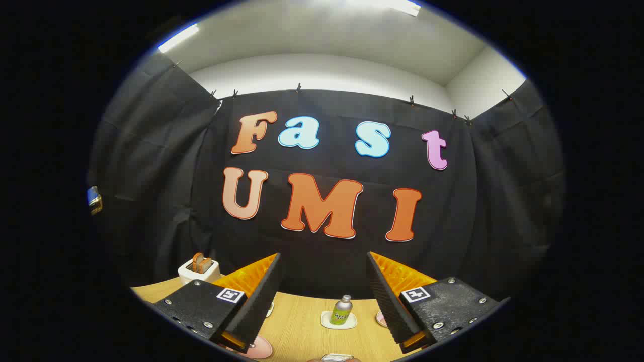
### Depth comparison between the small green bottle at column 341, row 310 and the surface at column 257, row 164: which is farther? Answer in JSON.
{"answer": "surface at column 257, row 164"}

